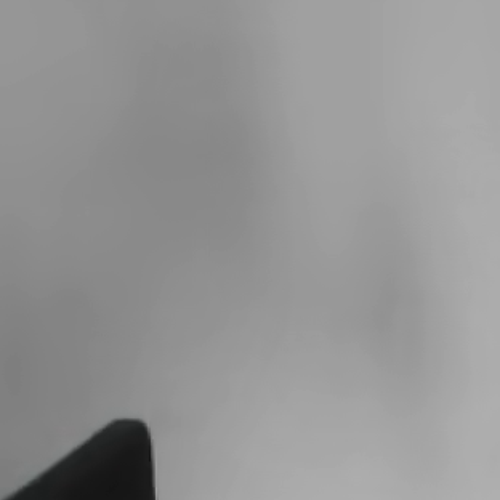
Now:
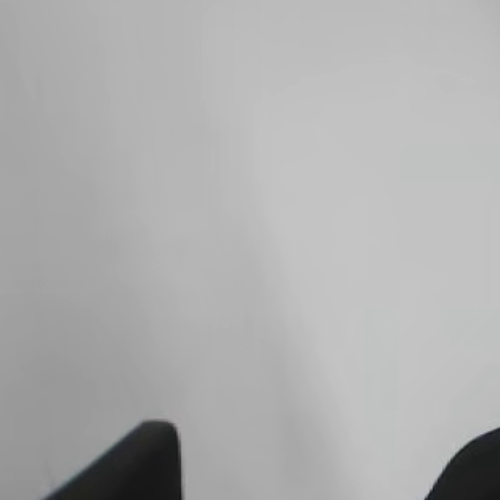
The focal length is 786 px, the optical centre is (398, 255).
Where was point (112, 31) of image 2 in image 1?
[202, 102]
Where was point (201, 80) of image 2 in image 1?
[307, 201]
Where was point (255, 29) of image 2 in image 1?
[397, 133]
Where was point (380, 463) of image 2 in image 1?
out of view
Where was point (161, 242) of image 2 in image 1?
[206, 442]
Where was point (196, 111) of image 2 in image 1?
[292, 247]
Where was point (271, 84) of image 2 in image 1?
[402, 223]
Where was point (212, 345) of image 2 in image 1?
out of view
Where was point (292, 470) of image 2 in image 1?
out of view
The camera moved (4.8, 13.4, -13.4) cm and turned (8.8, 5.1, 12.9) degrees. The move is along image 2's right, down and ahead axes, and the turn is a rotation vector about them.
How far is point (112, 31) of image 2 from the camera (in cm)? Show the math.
Match in image 1: (202, 102)
Lens distortion: small
Corrected for the turn = (202, 102) rotated by (-8.8, -5.1, -12.9) degrees = (113, 277)
Disparity in y = 277 - 31 = 246 px
Pixels from centre = 277 - 255 = 22 px
Depth = (focal length * move down - pixels from centre * move ahead) / disparity = (786 * 13.4 - 22 * (-13.4)) / 246 = (10532.4 - (-294.8)) / 246 = 10827.2 / 246 = 44.0 cm
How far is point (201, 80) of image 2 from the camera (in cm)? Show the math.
Match in image 1: (307, 201)
Lens distortion: small
Corrected for the turn = (307, 201) rotated by (-8.8, -5.1, -12.9) degrees = (239, 351)
Disparity in y = 351 - 80 = 271 px
Pixels from centre = 351 - 255 = 96 px
Depth = (focal length * move down - pixels from centre * move ahead) / disparity = (786 * 13.4 - 96 * (-13.4)) / 271 = (10532.4 - (-1286.4)) / 271 = 11818.8 / 271 = 43.6 cm
